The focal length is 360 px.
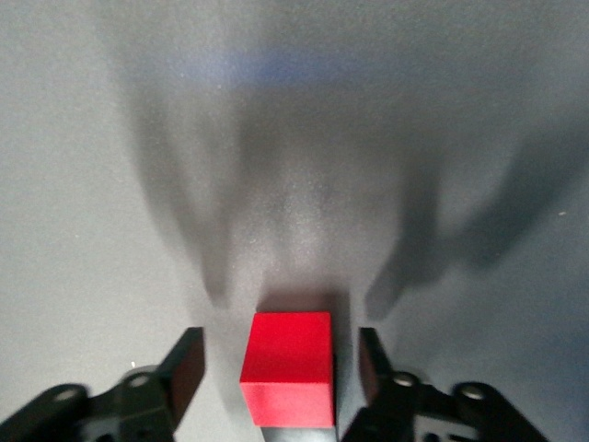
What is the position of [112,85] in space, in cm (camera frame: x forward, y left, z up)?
(10.5, 5.5, 4.1)

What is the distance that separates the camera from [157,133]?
11.2 cm

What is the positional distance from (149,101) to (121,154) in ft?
0.072

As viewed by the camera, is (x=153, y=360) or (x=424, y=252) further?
(x=153, y=360)

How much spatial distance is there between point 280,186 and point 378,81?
4.5 cm

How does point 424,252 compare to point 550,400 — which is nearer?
point 424,252

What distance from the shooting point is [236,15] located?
0.305ft

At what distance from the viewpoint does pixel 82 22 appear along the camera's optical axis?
0.316 feet

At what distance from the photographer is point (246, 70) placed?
0.101 metres

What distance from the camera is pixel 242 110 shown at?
107 millimetres

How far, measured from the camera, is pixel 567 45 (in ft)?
0.300

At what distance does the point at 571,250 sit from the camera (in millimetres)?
126

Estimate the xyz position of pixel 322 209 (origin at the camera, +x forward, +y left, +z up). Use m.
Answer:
(0.124, -0.009, 0.004)

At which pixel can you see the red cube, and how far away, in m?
(287, 366), 0.131 m

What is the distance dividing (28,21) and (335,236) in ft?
0.365

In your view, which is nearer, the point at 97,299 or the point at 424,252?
the point at 424,252

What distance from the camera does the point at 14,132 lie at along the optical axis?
4.54 inches

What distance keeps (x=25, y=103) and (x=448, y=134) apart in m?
0.131
